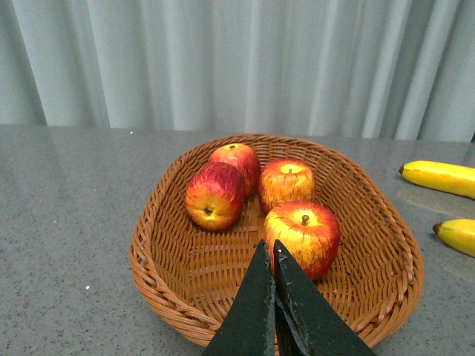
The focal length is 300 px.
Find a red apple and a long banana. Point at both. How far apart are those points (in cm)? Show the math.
Red apple: pixel (287, 181), depth ≈ 32.3 cm
Long banana: pixel (446, 177), depth ≈ 43.9 cm
Offset across the image ≈ 25.8 cm
Depth offset = 43.9 - 32.3 = 11.6 cm
Straight-line distance = √(offset across the image² + depth offset²) = √(25.8² + 11.6²) = 28.3 cm
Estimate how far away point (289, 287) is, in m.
0.074
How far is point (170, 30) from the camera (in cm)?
57.2
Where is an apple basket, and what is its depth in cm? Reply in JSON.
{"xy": [188, 268], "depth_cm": 28.6}
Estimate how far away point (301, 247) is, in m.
0.239
